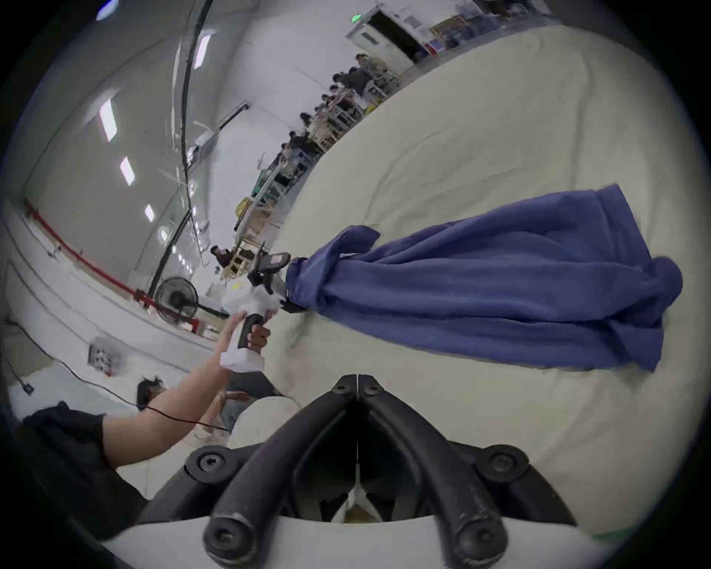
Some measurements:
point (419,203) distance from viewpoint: 30.9 cm
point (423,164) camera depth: 34.8 cm
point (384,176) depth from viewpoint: 44.8 cm
